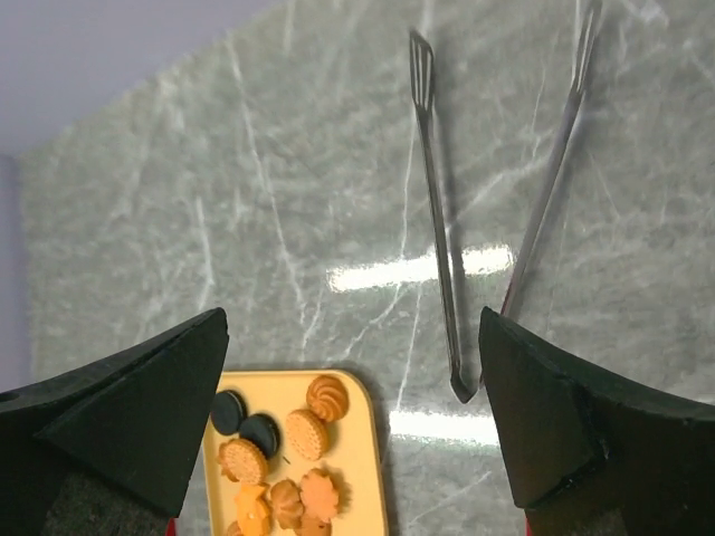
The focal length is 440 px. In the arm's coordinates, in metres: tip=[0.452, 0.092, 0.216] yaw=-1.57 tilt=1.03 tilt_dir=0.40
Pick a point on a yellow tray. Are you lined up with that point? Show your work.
Yellow tray: pixel (274, 393)
Going straight down, the gripper lands at: (511, 300)
Gap right in the image ≈ -0.228 m
Gap up in the image ≈ -0.096 m
Image right, in the arm's axes = (cos(yaw), sin(yaw)) = (cos(-1.57), sin(-1.57)) = (0.001, -1.000)
Image up, in the arm's axes = (-sin(yaw), cos(yaw)) = (1.000, 0.001)
Move = gap right × image right + gap up × image up = -0.228 × (0.001, -1.000) + (-0.096) × (1.000, 0.001) = (-0.096, 0.228) m
New position = tip + move = (0.452, 0.092) + (-0.096, 0.228) = (0.356, 0.320) m
Distance to move = √((-0.096)² + 0.228²) = 0.247 m
Lined up (within 0.02 m)? 0.247 ≥ 0.02, so no
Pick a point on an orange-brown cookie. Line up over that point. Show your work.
Orange-brown cookie: pixel (306, 432)
Going straight down, the gripper lands at: (511, 300)
Gap right in the image ≈ -0.173 m
Gap up in the image ≈ -0.120 m
Image right, in the arm's axes = (cos(yaw), sin(yaw)) = (cos(-1.57), sin(-1.57)) = (0.001, -1.000)
Image up, in the arm's axes = (-sin(yaw), cos(yaw)) = (1.000, 0.001)
Move = gap right × image right + gap up × image up = -0.173 × (0.001, -1.000) + (-0.120) × (1.000, 0.001) = (-0.120, 0.173) m
New position = tip + move = (0.452, 0.092) + (-0.120, 0.173) = (0.332, 0.265) m
Distance to move = √((-0.120)² + 0.173²) = 0.211 m
Lined up to begin with (within 0.02 m)? 0.211 ≥ 0.02, so no
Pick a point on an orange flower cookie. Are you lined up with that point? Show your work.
Orange flower cookie: pixel (244, 463)
Going straight down, the gripper lands at: (511, 300)
Gap right in the image ≈ -0.247 m
Gap up in the image ≈ -0.162 m
Image right, in the arm's axes = (cos(yaw), sin(yaw)) = (cos(-1.57), sin(-1.57)) = (0.001, -1.000)
Image up, in the arm's axes = (-sin(yaw), cos(yaw)) = (1.000, 0.001)
Move = gap right × image right + gap up × image up = -0.247 × (0.001, -1.000) + (-0.162) × (1.000, 0.001) = (-0.162, 0.247) m
New position = tip + move = (0.452, 0.092) + (-0.162, 0.247) = (0.290, 0.339) m
Distance to move = √((-0.162)² + 0.247²) = 0.295 m
Lined up (within 0.02 m)? 0.295 ≥ 0.02, so no
